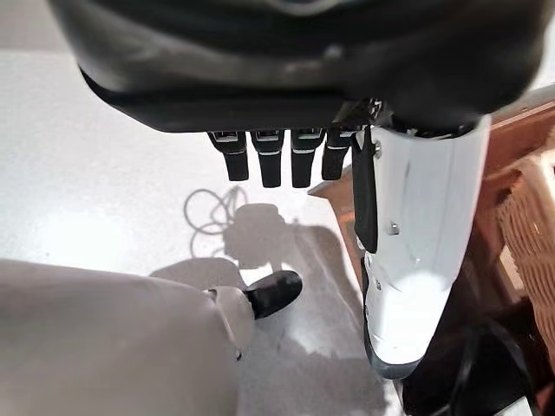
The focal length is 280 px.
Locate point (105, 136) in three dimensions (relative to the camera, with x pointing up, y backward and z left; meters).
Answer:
(0.138, -0.574, 0.368)

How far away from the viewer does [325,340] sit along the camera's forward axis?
51.3 cm

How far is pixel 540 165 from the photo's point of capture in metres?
0.172

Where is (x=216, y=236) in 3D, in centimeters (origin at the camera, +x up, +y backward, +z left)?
(-6.4, -54.5, 13.4)

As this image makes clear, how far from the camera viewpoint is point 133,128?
58.8 centimetres

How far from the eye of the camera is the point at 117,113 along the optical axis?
1.946 feet

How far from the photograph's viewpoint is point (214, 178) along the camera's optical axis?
0.580 meters

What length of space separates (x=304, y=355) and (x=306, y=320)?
2.32 inches

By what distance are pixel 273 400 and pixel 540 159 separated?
1.653 ft

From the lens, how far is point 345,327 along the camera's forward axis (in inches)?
20.60

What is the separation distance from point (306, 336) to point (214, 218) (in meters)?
0.282

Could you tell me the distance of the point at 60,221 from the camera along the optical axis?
51.7 cm

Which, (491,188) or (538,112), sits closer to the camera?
(538,112)

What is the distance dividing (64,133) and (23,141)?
75 millimetres

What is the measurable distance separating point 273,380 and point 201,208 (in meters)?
0.340

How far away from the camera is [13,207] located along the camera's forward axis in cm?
51.4

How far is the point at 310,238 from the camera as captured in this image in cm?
56.8

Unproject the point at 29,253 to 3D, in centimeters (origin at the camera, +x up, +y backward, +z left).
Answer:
(-8.9, -49.5, 45.3)

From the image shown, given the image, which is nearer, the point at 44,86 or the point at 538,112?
the point at 538,112

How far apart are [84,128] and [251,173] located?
352 millimetres

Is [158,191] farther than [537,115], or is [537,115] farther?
[158,191]
